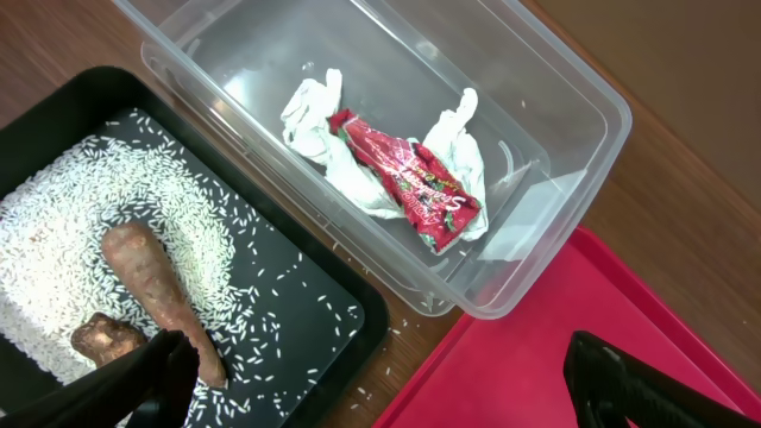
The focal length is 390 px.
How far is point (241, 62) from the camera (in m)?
0.326
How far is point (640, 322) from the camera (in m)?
0.344
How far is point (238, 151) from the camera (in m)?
0.309
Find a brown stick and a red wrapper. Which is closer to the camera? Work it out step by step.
Brown stick: pixel (161, 291), depth ≈ 25.0 cm
Red wrapper: pixel (410, 178), depth ≈ 30.0 cm
Depths: 25.0 < 30.0
Answer: brown stick
